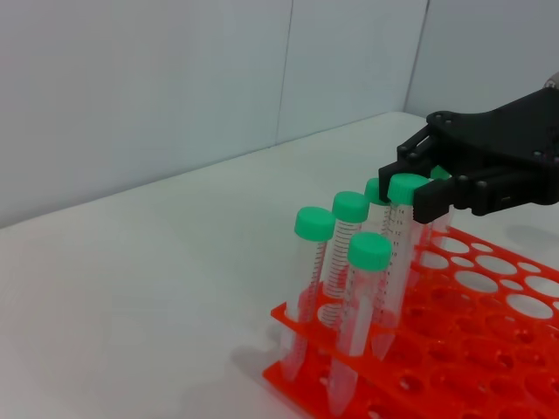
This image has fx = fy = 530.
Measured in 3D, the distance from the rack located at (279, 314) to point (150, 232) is 22 cm.
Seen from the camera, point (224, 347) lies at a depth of 35 cm.
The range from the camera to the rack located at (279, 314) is 30 cm.
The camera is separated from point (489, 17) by 87 cm.
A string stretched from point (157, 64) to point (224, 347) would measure 30 cm.
